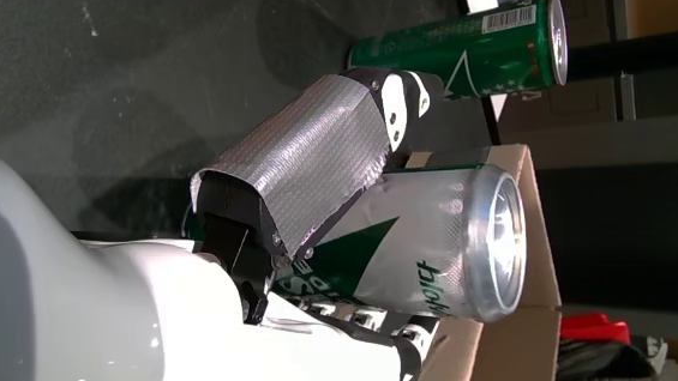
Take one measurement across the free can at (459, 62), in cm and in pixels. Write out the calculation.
True size ≈ 4.6 cm
Edges: (450, 19), (467, 96)
Size in the image = √((467 - 450)² + (96 - 19)²) = 79 px
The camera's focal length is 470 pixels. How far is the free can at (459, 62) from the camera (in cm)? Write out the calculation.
Distance = focal length × true size / size in the image = 470 × 4.6 / 79 = 27.4 cm
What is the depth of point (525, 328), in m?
0.431
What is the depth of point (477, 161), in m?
0.334
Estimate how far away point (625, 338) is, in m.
1.079
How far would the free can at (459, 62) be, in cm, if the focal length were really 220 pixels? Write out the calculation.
Distance = focal length × true size / size in the image = 220 × 4.6 / 79 = 12.8 cm
